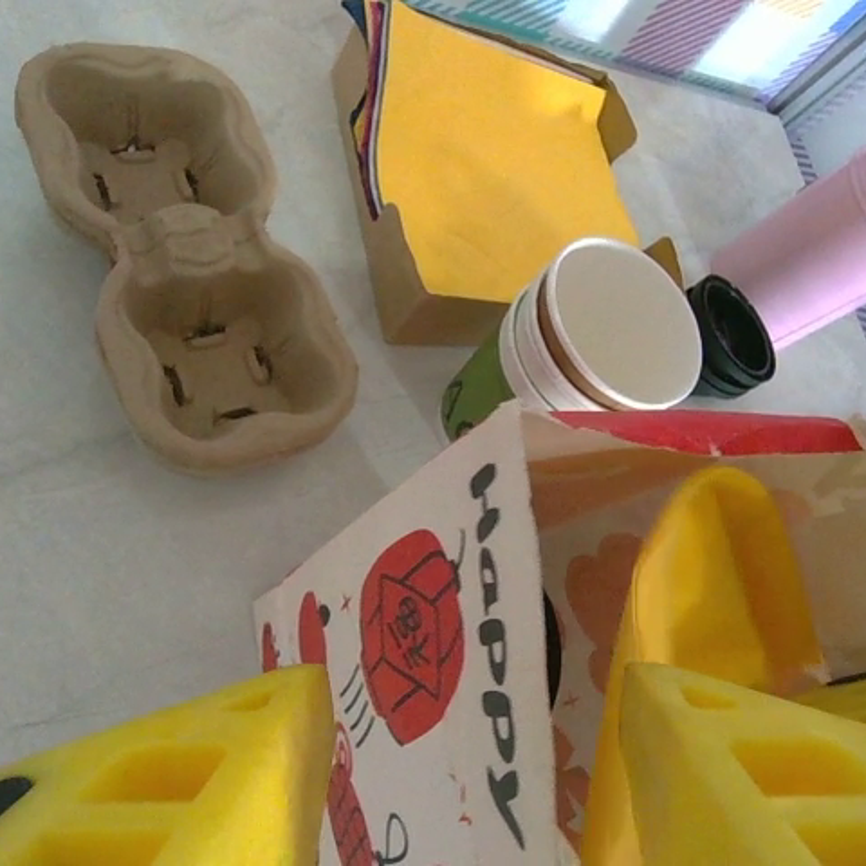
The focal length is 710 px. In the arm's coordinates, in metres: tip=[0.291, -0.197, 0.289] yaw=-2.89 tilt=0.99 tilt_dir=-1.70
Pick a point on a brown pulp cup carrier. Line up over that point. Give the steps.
Brown pulp cup carrier: pixel (230, 361)
Spot straight below the gripper: (166, 747)
Gap right in the image ≈ -0.002 m
Gap up in the image ≈ 0.179 m
Image right, in the arm's axes = (cos(yaw), sin(yaw)) = (cos(-2.89), sin(-2.89)) = (-0.969, -0.249)
Image up, in the arm's axes = (-sin(yaw), cos(yaw)) = (0.249, -0.969)
Move = gap right × image right + gap up × image up = -0.002 × (-0.969, -0.249) + 0.179 × (0.249, -0.969) = (0.047, -0.173) m
New position = tip + move = (0.291, -0.197) + (0.047, -0.173) = (0.338, -0.370) m
Length of the move = √(0.047² + (-0.173)²) = 0.179 m
Already lined up (within 0.02 m)? 0.179 ≥ 0.02, so no
